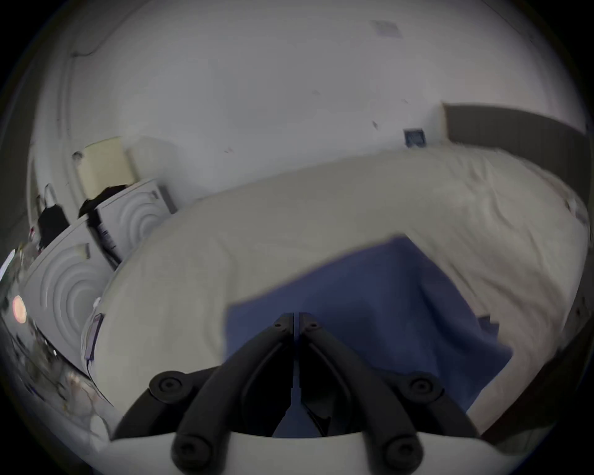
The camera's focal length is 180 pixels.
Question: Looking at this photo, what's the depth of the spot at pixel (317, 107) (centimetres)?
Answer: 90.0 cm

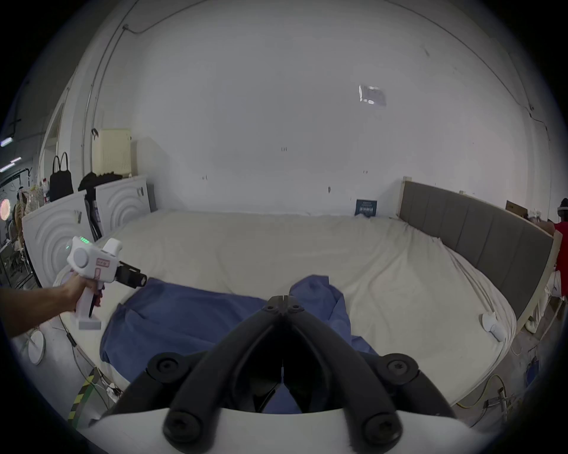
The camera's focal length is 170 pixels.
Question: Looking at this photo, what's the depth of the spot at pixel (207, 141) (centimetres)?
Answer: 114.9 cm

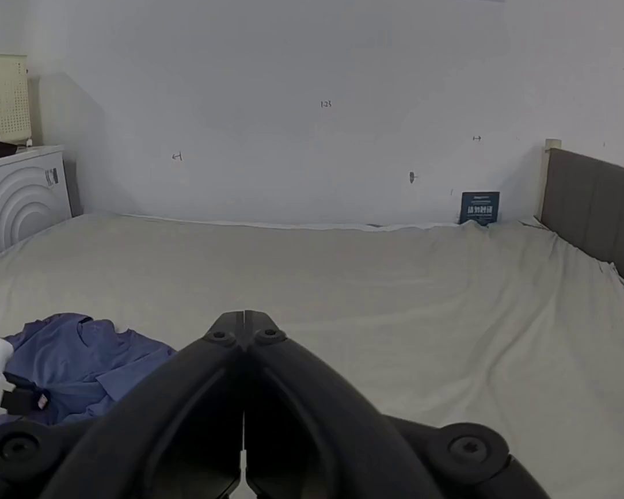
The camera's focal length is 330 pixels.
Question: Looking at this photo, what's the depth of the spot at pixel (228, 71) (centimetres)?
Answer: 113.9 cm

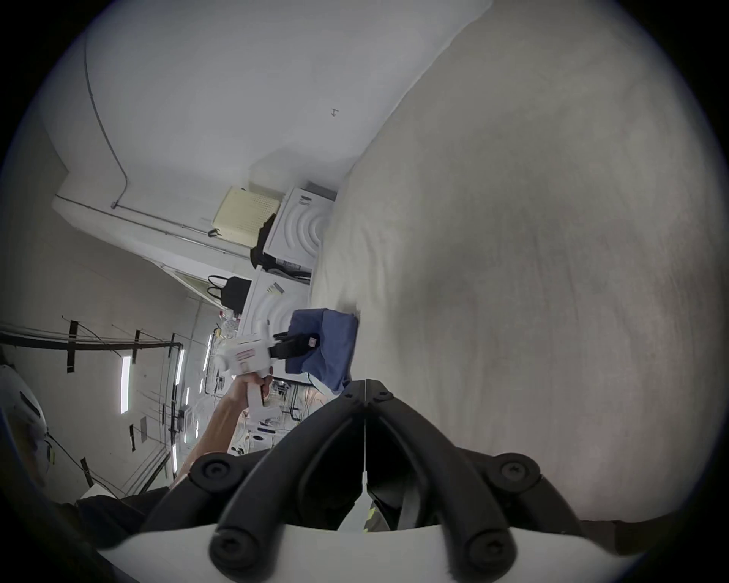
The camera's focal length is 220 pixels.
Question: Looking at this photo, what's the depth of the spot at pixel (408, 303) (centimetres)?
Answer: 29.7 cm

